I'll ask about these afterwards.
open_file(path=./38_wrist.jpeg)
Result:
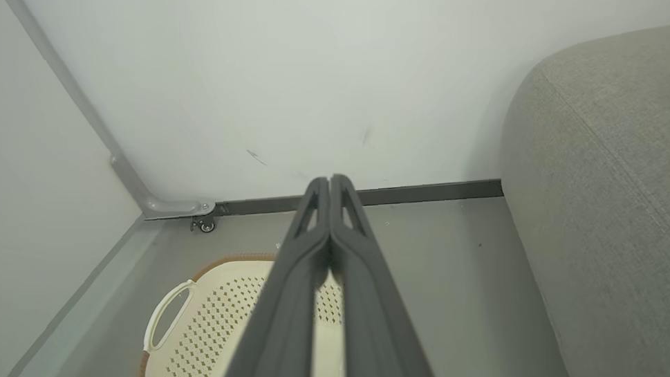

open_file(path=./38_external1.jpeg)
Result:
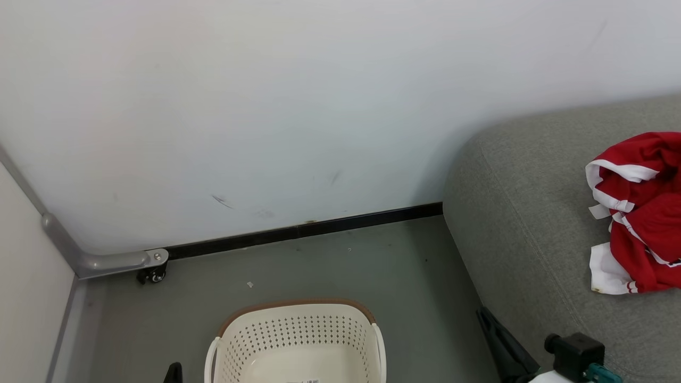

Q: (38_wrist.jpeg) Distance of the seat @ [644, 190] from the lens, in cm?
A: 25.3
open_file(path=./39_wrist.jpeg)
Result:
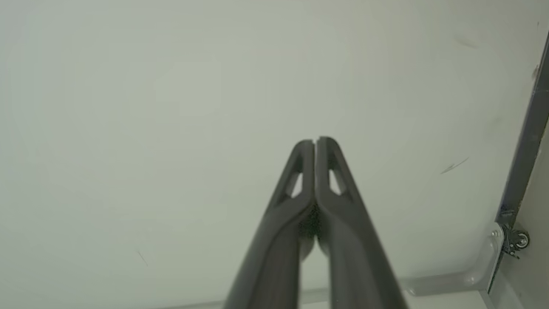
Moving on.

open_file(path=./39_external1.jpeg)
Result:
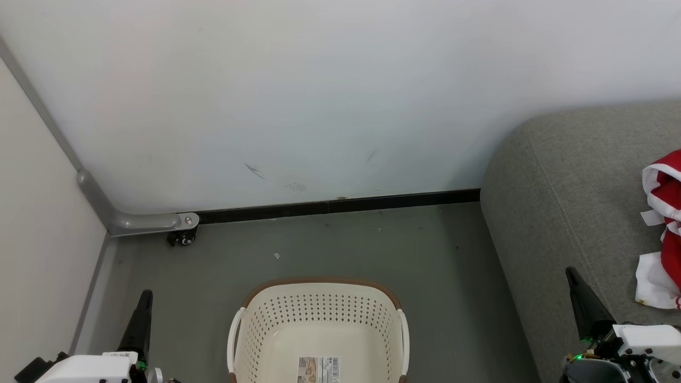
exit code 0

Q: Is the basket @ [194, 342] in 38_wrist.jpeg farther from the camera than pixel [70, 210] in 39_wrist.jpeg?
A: no
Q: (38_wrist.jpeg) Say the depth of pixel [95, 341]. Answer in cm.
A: 62.6
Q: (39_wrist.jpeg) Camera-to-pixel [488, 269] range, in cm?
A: 73.1
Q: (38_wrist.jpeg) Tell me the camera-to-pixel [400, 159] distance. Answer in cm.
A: 66.2
